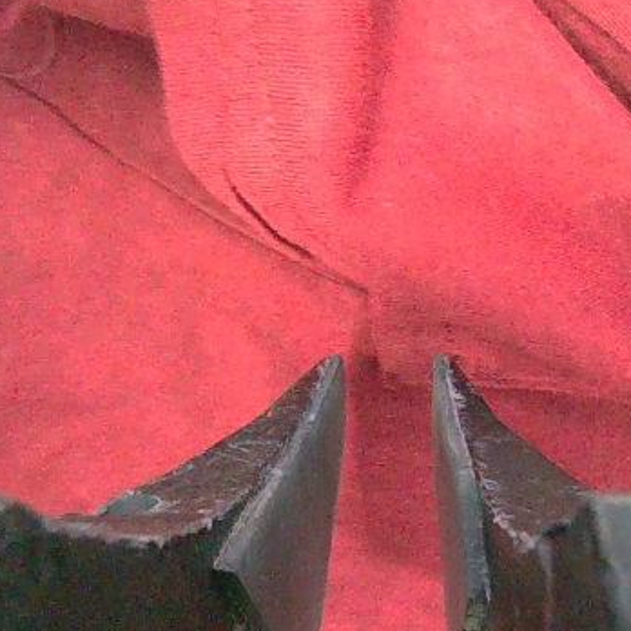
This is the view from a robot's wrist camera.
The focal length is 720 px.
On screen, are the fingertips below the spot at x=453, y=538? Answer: no
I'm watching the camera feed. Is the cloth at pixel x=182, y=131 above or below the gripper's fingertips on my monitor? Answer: above
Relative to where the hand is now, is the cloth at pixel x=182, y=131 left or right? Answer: left
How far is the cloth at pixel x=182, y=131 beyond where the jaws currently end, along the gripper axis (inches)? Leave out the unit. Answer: 0.8
